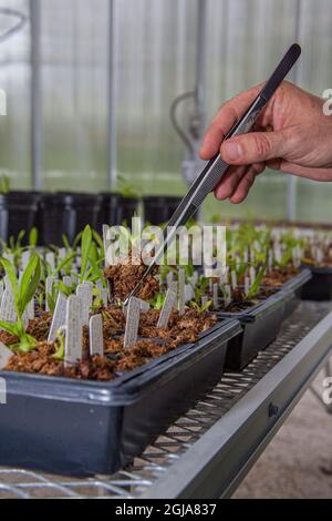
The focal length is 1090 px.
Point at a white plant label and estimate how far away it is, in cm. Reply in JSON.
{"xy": [73, 331], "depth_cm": 103.0}
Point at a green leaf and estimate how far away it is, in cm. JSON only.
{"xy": [85, 252], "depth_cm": 130.0}
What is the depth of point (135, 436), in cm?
100.8
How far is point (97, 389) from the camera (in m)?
0.972
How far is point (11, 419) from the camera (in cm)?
100.2
